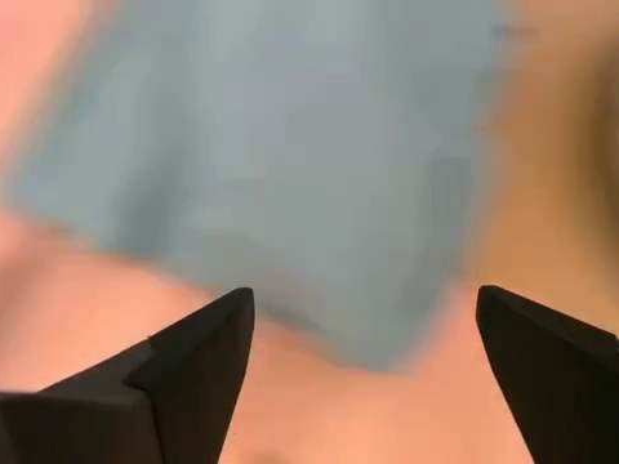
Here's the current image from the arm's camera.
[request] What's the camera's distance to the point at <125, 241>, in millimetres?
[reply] 210 millimetres.
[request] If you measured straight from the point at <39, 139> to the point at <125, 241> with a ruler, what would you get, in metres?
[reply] I get 0.068 metres.
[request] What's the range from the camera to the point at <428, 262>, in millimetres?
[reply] The point at <428, 262> sits about 224 millimetres away.
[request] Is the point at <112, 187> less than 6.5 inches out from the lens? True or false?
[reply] false
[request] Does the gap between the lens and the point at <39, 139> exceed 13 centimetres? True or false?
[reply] true
